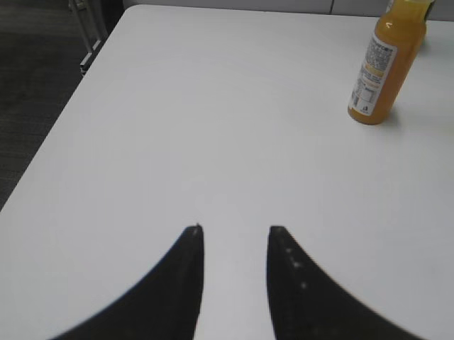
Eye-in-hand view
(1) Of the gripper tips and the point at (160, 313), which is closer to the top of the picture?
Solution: The gripper tips are closer to the top edge than the point at (160, 313).
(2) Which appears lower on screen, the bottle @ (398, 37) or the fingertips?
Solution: In the picture, the fingertips appear lower than the bottle @ (398, 37).
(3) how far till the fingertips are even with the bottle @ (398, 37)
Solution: Roughly 11.8 inches.
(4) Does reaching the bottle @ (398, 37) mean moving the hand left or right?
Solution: I'd say right.
